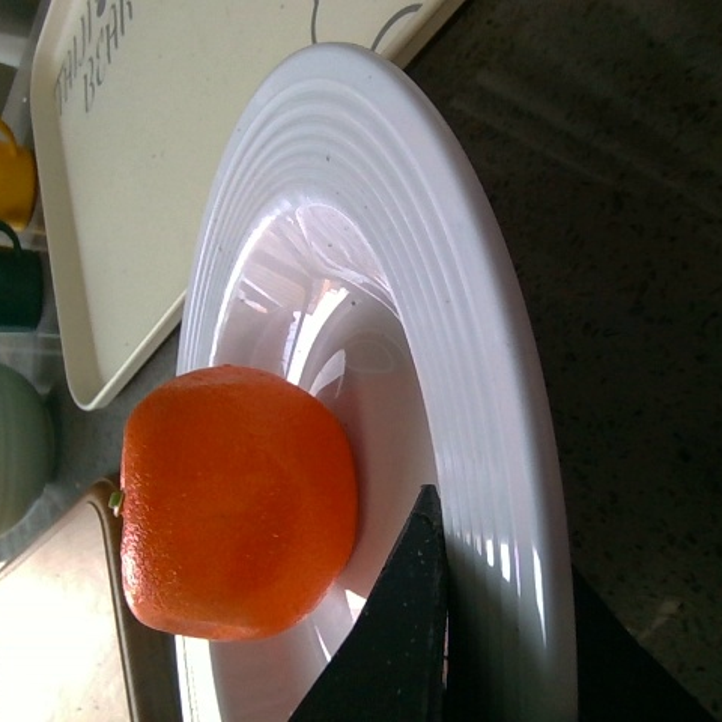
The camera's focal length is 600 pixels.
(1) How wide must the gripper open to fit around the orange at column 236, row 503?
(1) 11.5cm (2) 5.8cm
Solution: (2) 5.8cm
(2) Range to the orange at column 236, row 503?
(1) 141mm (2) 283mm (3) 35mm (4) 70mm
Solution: (1) 141mm
